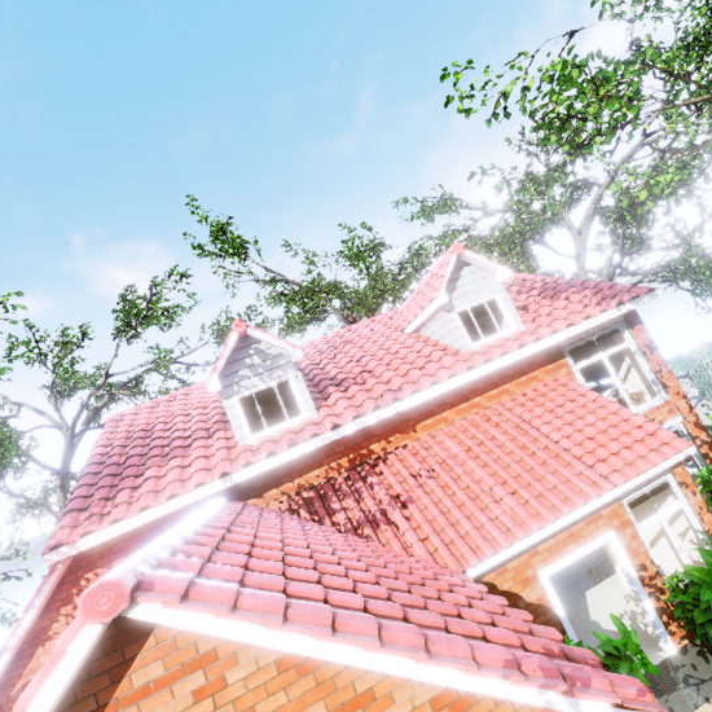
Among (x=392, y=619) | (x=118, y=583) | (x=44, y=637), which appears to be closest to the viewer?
(x=118, y=583)

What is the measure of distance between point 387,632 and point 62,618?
26.5ft

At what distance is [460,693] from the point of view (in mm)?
3458

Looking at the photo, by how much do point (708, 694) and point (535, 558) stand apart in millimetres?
2886

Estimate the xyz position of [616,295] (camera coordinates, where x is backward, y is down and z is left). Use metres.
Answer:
(-11.68, -1.64, -7.08)

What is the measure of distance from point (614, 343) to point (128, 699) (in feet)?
46.3

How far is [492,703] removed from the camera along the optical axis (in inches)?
137

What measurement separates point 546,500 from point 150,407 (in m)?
11.5

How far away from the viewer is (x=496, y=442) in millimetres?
9619

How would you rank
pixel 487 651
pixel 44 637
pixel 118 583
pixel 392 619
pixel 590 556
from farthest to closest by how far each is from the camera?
pixel 590 556
pixel 44 637
pixel 392 619
pixel 487 651
pixel 118 583

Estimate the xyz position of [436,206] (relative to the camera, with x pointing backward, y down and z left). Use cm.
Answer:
(-2634, -942, -504)

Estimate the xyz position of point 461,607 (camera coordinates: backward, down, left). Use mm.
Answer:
(-4643, 2757, -1140)

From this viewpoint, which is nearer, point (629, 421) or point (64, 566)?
point (64, 566)

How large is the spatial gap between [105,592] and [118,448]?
359 inches

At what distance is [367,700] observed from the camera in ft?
10.9

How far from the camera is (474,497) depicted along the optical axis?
8451 millimetres

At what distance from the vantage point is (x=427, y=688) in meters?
3.42

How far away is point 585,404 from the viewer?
32.9 ft

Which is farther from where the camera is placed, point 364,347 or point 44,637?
point 364,347

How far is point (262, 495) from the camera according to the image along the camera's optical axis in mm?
9093

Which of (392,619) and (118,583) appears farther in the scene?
(392,619)

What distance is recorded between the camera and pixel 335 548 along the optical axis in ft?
21.0

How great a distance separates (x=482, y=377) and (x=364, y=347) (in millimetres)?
3870
